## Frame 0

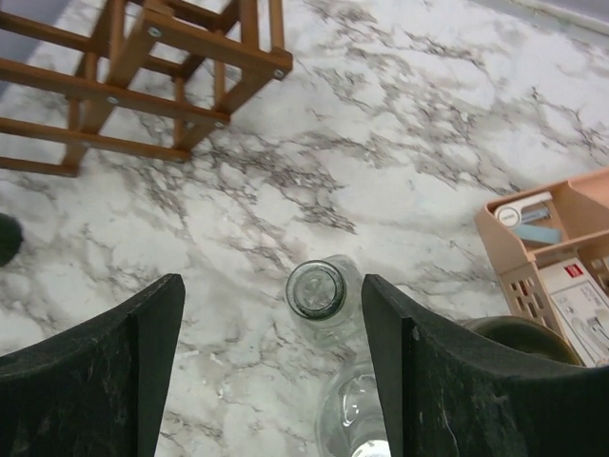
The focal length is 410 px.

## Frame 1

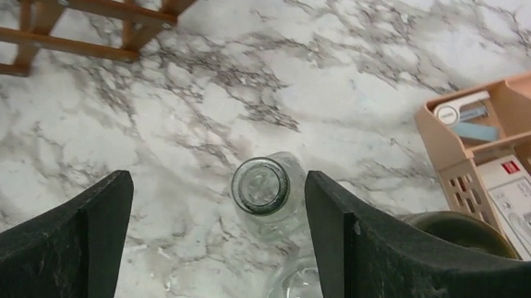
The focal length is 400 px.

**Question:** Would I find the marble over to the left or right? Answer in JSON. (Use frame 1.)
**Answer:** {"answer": "right"}

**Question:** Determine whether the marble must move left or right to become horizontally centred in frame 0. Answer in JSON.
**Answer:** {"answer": "left"}

